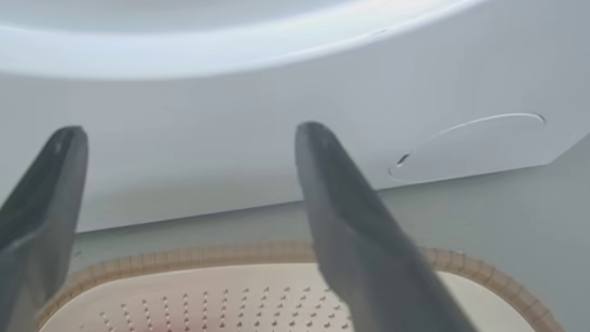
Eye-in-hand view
How far does the camera sit from the surface at [194, 54]? Roughly is fine.
About 26 centimetres from the camera.
How far does the camera sit from the surface at [256, 296]? Roughly is fine.
About 35 centimetres from the camera.
How far does the camera sit from the surface at [343, 57]? Roughly is fine.
About 28 centimetres from the camera.
How far does the camera sit from the surface at [158, 110]? Roughly is fine.
About 28 centimetres from the camera.
How far does the camera sit from the surface at [576, 300]? Roughly is fine.
About 50 centimetres from the camera.
How far does the camera sit from the surface at [211, 57]? Roughly is fine.
About 27 centimetres from the camera.
